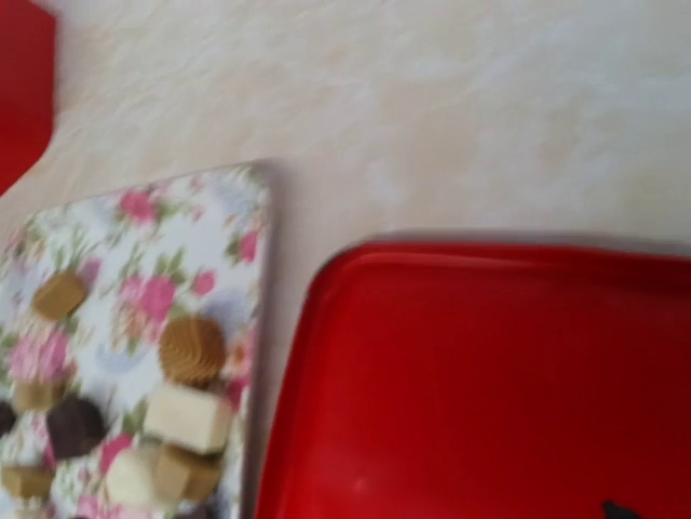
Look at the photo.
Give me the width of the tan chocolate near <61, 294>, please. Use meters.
around 0.021 meters
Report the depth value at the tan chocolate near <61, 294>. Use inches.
around 11.0 inches
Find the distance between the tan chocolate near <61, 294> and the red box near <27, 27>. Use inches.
around 10.2 inches
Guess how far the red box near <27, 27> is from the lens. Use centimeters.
around 39.4 centimeters
